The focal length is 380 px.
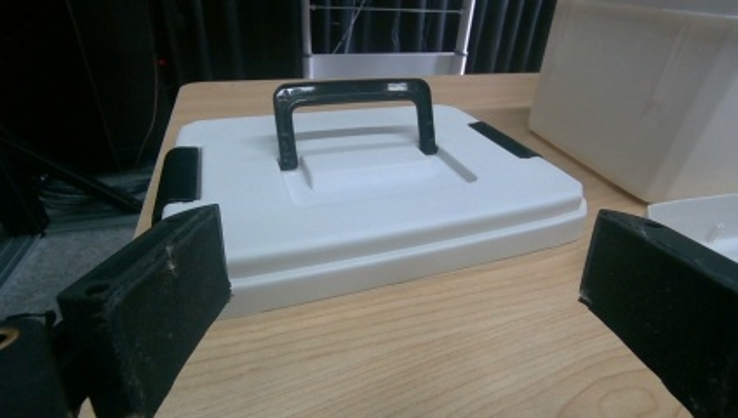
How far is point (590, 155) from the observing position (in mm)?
300

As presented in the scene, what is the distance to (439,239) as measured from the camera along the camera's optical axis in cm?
19.0

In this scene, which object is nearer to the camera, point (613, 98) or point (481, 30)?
point (613, 98)

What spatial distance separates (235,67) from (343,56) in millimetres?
455

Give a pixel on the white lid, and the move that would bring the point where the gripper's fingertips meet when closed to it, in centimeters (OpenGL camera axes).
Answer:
(375, 201), offset (-0.7, 1.2, -8.5)

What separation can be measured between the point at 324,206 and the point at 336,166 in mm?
46

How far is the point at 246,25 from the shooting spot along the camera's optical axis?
4.792 feet

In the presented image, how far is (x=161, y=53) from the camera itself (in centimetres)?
125.4

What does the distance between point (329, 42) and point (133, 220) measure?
1.030 metres

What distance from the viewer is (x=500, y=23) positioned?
165.1cm

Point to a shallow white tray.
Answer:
(695, 213)

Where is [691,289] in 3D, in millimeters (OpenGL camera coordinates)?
(56, -14, -65)

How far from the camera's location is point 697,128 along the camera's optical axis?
0.224m

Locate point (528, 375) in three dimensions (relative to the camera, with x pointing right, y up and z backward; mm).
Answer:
(63, -65, -148)

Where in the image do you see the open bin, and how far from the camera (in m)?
(643,96), 0.250 m

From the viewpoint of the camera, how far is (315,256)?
0.170 metres

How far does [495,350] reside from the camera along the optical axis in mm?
157

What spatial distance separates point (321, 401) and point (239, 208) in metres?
0.100

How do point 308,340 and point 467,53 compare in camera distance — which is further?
point 467,53

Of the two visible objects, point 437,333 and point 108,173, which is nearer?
point 437,333
